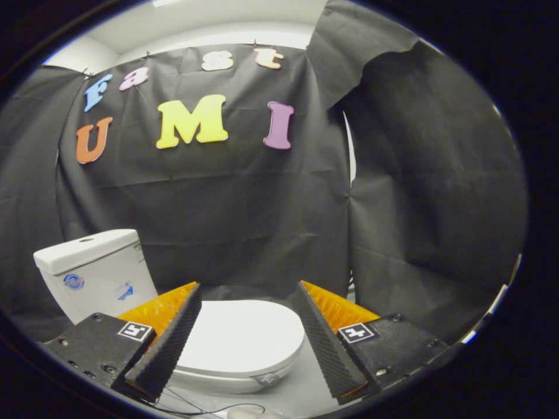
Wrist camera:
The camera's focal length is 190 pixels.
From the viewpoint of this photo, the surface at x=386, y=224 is 720 mm away.
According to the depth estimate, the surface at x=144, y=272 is 483 mm from the camera.
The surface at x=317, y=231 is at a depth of 1080 mm.
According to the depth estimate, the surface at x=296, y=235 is 1132 mm from the camera.
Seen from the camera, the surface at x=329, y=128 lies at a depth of 931 mm.
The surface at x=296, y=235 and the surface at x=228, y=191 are 505 mm apart.
